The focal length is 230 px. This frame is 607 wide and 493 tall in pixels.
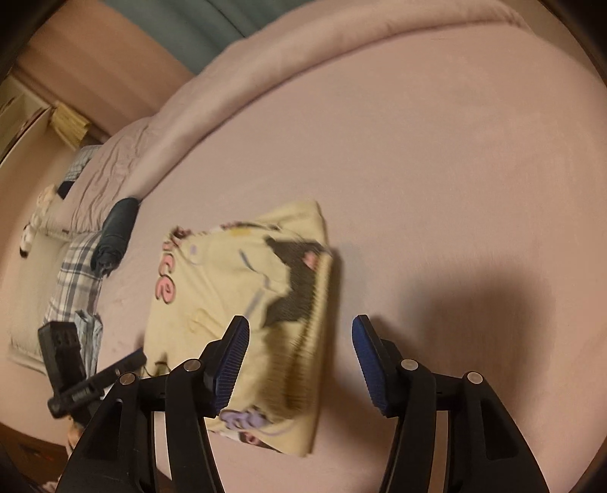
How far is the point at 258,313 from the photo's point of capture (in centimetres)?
14.9

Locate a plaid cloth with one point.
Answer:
(76, 280)

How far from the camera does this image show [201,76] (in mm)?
734

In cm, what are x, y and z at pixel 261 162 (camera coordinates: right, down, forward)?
(-4.5, -11.2, 25.4)

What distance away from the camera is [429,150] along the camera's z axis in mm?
136

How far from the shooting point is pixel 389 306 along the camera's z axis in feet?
0.38

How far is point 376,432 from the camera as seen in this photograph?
0.09 m

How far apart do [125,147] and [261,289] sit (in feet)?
4.14

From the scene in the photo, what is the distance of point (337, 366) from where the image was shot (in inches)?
4.70

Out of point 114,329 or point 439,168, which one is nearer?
point 439,168

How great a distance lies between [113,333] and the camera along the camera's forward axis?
0.37 m

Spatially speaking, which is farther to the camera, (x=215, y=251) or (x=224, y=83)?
(x=224, y=83)

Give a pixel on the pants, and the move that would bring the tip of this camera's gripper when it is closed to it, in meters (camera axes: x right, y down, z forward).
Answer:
[242,303], offset (-0.042, -0.005, 0.031)

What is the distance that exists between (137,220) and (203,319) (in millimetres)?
574

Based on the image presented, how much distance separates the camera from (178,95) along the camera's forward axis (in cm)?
80.7

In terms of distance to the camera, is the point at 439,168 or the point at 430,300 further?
the point at 439,168

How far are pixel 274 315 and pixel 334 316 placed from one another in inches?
1.44

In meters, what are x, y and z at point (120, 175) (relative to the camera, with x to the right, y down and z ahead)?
(-0.838, -0.390, 0.794)

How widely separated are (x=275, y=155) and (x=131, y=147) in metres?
1.12
